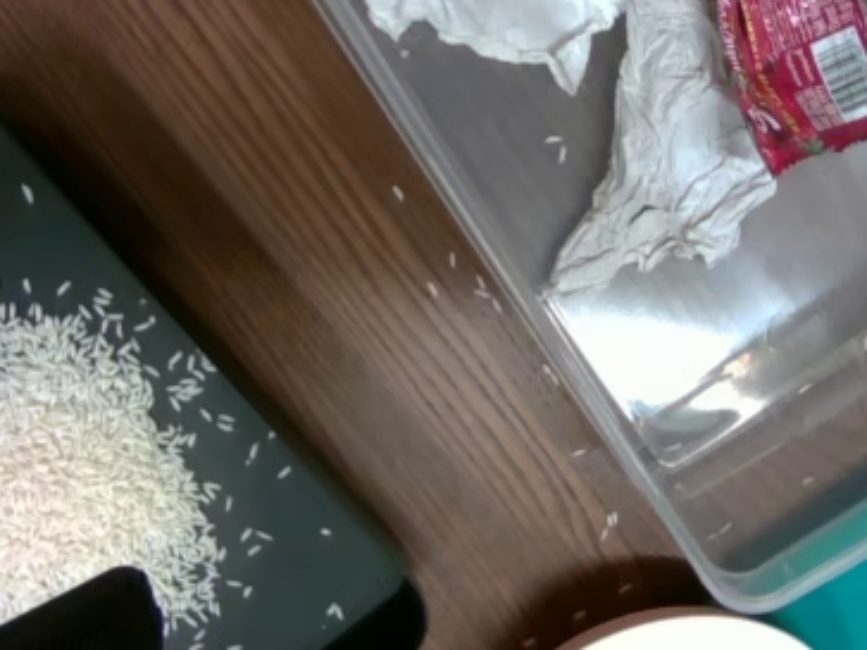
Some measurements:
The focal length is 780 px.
State whether the red wrapper appears left or right of the gripper. Reply in plain English. From what I can see, right.
Checking: how far is the red wrapper from my camera right now, in meters? Reply in plain English. 0.280 m or so.
End effector frame, image vertical: up or down toward the red wrapper? Reply in plain English. Up from the camera's view.
